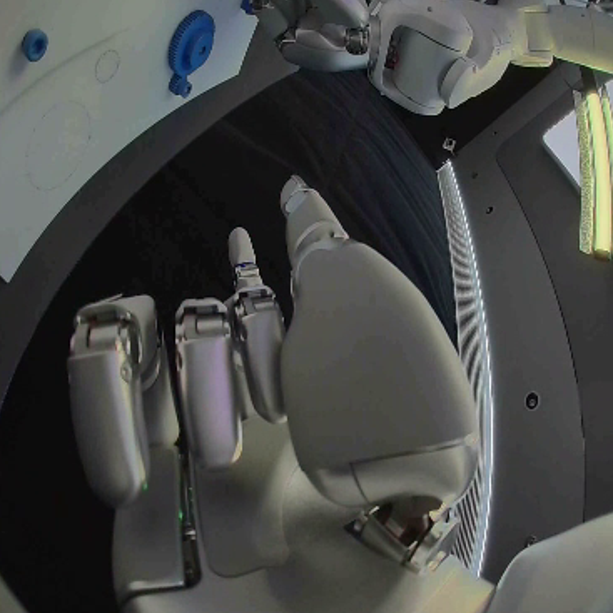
1. Tell me: the surface at column 421, row 191 or the surface at column 465, row 344, which is nearer the camera?
The surface at column 465, row 344, I think.
2. From where the camera stands, is the surface at column 455, row 309 or the surface at column 216, row 52 closer?
The surface at column 216, row 52 is nearer.
3. does the surface at column 426, row 146 exceed 6 metres in distance from the camera
no
4. Estimate the camera's range to the surface at column 383, row 219. In meters, please.
The camera is 1.15 metres from the surface at column 383, row 219.
5. At what distance from the camera does the surface at column 490, row 289 appear? In meters, please.
1.39 metres from the camera.
